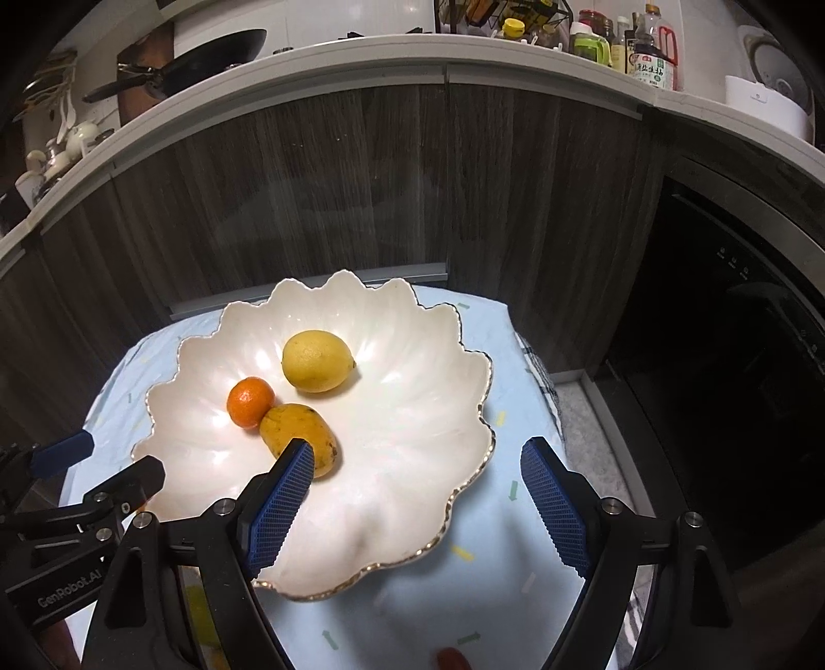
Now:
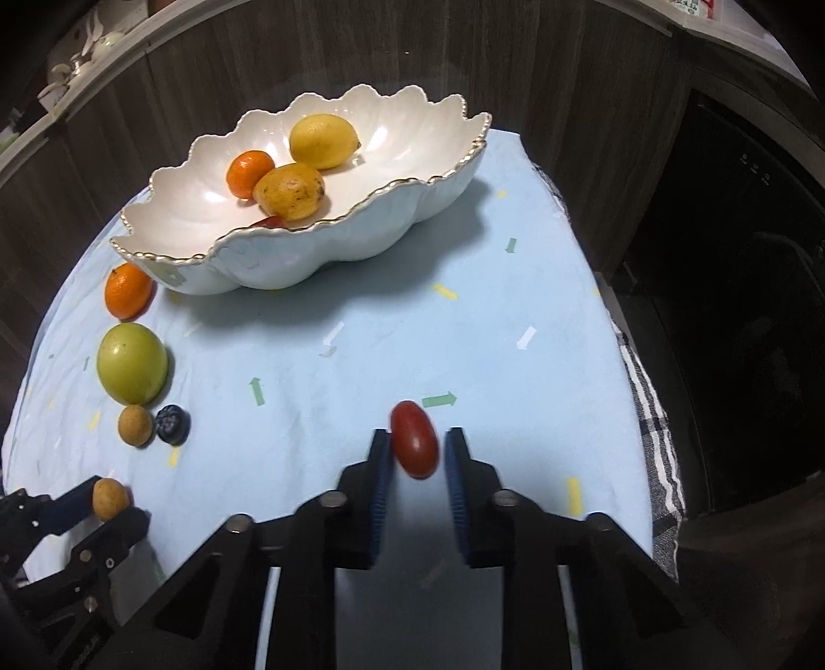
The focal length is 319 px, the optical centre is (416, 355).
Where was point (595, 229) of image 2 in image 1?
[576, 333]
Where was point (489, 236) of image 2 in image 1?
[493, 481]
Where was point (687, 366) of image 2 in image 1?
[675, 454]
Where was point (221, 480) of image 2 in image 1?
out of view
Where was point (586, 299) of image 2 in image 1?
hidden
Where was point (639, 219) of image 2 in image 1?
[619, 317]
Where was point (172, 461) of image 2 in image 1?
out of view
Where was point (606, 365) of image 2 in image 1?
hidden
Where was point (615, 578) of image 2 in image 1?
on the gripper
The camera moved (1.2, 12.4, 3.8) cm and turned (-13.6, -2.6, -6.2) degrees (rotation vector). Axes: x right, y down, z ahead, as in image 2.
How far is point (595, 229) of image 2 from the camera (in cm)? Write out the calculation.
Same point in image 1: (576, 333)
Lens distortion: too large to triangulate
Depth by eye ≈ 61.9 cm
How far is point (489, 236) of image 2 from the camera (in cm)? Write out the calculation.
Same point in image 1: (493, 481)
Lens distortion: too large to triangulate
Depth by eye ≈ 19.3 cm
